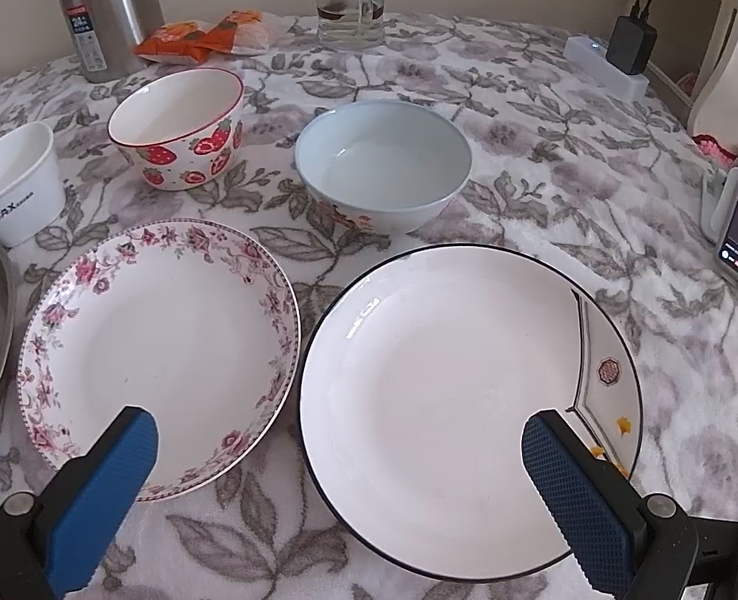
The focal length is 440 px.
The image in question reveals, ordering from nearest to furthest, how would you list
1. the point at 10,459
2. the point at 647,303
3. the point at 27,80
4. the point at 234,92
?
the point at 10,459
the point at 647,303
the point at 234,92
the point at 27,80

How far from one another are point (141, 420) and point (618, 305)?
11.23 inches

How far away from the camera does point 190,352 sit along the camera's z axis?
0.24 metres

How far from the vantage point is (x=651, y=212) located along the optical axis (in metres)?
0.32

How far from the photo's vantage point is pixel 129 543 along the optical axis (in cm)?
18.0

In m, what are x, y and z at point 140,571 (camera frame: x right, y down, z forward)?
(-0.114, 0.142, 0.172)

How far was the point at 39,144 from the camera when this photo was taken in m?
0.30

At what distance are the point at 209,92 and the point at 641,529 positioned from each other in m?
0.39

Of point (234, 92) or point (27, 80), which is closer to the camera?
point (234, 92)

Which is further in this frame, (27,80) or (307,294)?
(27,80)

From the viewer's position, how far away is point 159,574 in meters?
0.17

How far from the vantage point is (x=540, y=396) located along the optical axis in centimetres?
23.5

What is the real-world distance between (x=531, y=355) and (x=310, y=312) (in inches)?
5.31

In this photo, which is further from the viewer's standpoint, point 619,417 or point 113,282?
point 113,282

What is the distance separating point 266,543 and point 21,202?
12.09 inches

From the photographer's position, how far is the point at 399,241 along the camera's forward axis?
293 millimetres

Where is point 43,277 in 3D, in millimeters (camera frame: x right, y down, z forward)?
(-251, -15, 272)

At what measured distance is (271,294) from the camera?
25.0cm

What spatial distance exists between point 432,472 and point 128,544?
0.17m

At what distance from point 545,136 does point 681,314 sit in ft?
0.67

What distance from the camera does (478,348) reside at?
251 mm

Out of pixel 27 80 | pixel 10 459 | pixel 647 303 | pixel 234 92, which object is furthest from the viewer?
pixel 27 80

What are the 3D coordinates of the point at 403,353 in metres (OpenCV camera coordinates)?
(0.020, 0.030, 0.247)
